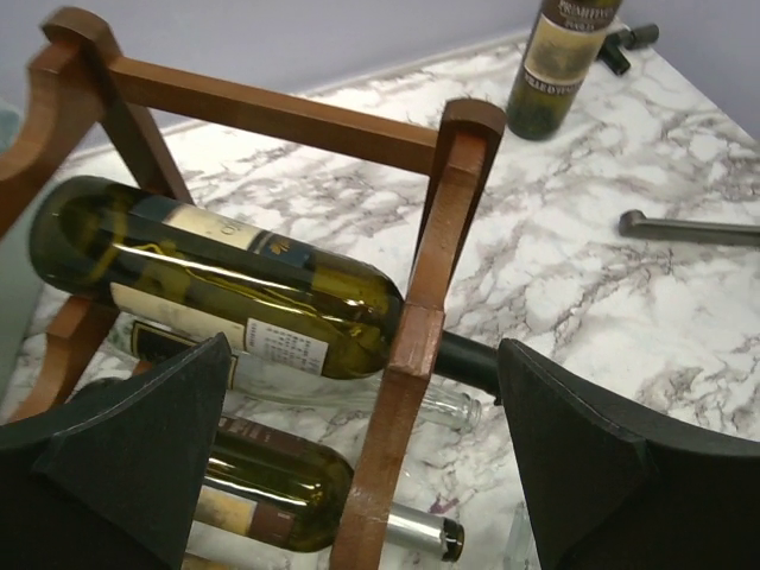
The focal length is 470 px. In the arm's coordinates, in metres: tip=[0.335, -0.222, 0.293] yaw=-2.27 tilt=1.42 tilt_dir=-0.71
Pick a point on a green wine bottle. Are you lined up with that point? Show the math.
Green wine bottle: pixel (568, 32)
Spot straight below the gripper: (355, 486)
Gap right in the image ≈ 0.195 m
Gap up in the image ≈ 0.388 m
Image right, in the arm's axes = (cos(yaw), sin(yaw)) = (cos(-2.27), sin(-2.27)) = (-0.644, -0.765)
Image up, in the arm's axes = (-sin(yaw), cos(yaw)) = (0.765, -0.644)
Move = gap right * image right + gap up * image up = 0.195 * (-0.644, -0.765) + 0.388 * (0.765, -0.644) = (0.171, -0.399) m
Target = tip + move = (0.335, -0.222) + (0.171, -0.399) = (0.506, -0.621) m
Distance to move = sqrt(0.171^2 + (-0.399)^2) = 0.434 m
Lined up (within 0.02 m)? 0.434 >= 0.02, so no
